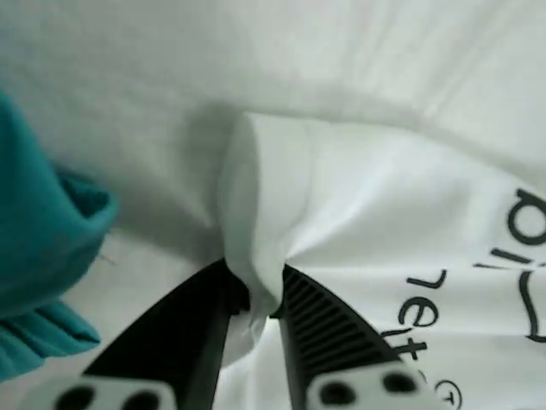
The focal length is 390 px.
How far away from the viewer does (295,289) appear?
0.374 feet

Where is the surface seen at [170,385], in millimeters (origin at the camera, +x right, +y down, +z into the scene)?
(-20, 36, 77)

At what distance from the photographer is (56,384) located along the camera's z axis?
0.072 metres

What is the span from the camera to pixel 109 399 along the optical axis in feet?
0.226

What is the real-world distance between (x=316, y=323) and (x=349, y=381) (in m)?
0.024

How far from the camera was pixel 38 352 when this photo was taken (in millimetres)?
149

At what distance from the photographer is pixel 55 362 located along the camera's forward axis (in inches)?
6.12

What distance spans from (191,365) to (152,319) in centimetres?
1.8

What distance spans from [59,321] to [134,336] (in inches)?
2.91

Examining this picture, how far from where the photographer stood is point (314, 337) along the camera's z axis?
0.093 metres

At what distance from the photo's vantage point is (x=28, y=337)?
0.144 metres

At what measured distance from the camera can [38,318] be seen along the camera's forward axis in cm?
14.1

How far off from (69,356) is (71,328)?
16mm

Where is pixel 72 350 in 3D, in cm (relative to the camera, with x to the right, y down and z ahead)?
(-7.7, 5.6, 15.0)

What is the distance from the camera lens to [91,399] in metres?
0.070

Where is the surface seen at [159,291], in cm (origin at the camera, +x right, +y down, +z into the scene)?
(-4.6, 3.5, 15.7)
